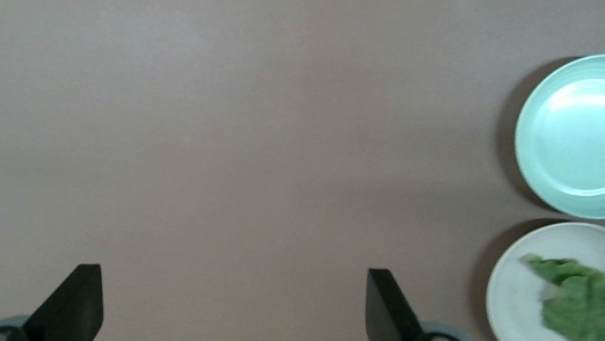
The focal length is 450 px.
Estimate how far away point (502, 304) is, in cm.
57.6
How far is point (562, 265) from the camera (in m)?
0.57
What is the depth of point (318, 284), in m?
0.60
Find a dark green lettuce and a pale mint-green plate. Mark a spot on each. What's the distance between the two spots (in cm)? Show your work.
Dark green lettuce: at (590, 307), depth ≈ 56.2 cm
Pale mint-green plate: at (573, 136), depth ≈ 55.4 cm
Offset in the image plane ≈ 21.8 cm
Depth offset = 56.2 - 55.4 = 0.8 cm
Distance = √(offset in the image plane² + depth offset²) = √(21.8² + 0.8²) = 21.8 cm
